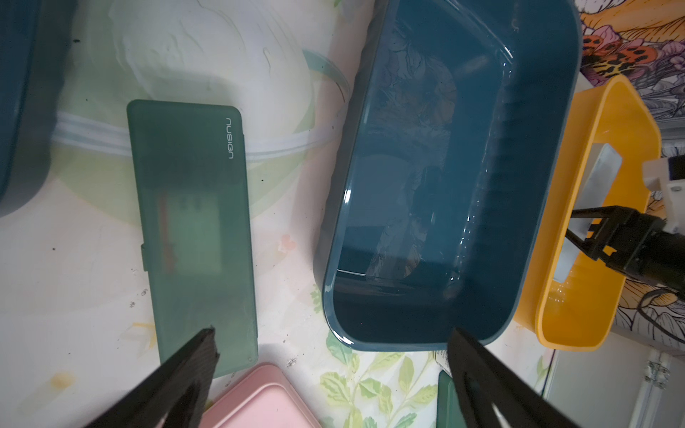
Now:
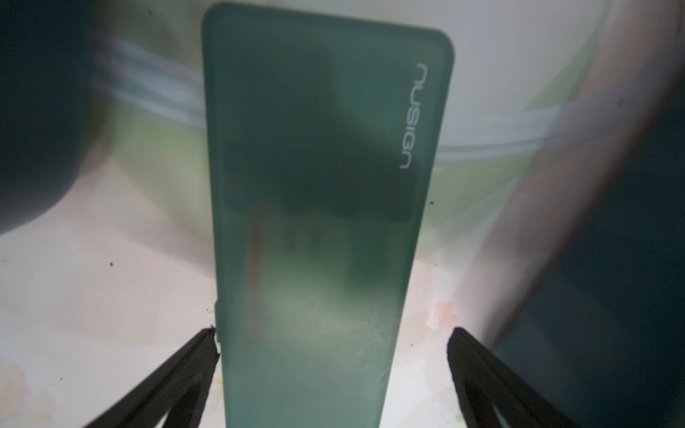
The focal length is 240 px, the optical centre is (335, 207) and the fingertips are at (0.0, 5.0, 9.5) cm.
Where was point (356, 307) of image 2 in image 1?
[225, 237]
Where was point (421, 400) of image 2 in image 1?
[290, 303]
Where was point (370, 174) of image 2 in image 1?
[218, 163]
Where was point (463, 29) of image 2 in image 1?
[254, 102]
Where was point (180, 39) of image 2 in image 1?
[104, 112]
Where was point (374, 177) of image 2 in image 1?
[220, 164]
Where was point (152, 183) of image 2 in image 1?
[88, 189]
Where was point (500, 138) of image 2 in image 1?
[287, 146]
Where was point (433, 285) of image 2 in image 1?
[275, 225]
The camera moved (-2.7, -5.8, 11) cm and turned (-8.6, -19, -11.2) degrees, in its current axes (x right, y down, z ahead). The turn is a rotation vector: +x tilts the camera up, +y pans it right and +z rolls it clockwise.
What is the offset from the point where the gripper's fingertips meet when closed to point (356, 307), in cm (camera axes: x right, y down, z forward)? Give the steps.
Same point in image 1: (225, 237)
Lens distortion: small
With the camera's turn undone = (225, 237) rotated by (8.6, 19, 11.2) degrees = (311, 187)
Parallax in y = 187 - 307 = -120 px
Pixels from centre = 187 - 207 = -20 px
Depth = (focal length * move down - pixels from centre * move ahead) / parallax = (240 * (-5.8) - (-20) * 11) / (-120) = (-1392 - (-220)) / (-120) = -1172 / (-120) = 9.8 cm
Right of the camera: about 0.9 cm
Down from the camera: about 3.8 cm
From the fingertips = (right, down, depth) - fingertips = (0.9, 3.8, 9.8) - (0.0, 5.0, 9.5) = (0.9, -1.2, 0.3) cm
Would the fingertips close on that exact spot? maybe
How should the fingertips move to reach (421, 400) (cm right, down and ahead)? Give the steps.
Same point in image 1: (290, 303)
Lens distortion: small
With the camera's turn undone = (290, 303) rotated by (8.6, 19, 11.2) degrees = (357, 260)
Parallax in y = 260 - 400 = -140 px
Pixels from centre = 260 - 207 = 53 px
Depth = (focal length * move down - pixels from centre * move ahead) / parallax = (240 * (-5.8) - 53 * 11) / (-140) = (-1392 - 583) / (-140) = -1975 / (-140) = 14.1 cm
Right of the camera: about 5.1 cm
Down from the camera: about 10.6 cm
From the fingertips = (right, down, depth) - fingertips = (5.1, 10.6, 14.1) - (0.0, 5.0, 9.5) = (5.1, 5.6, 4.6) cm
Would the fingertips close on that exact spot? no
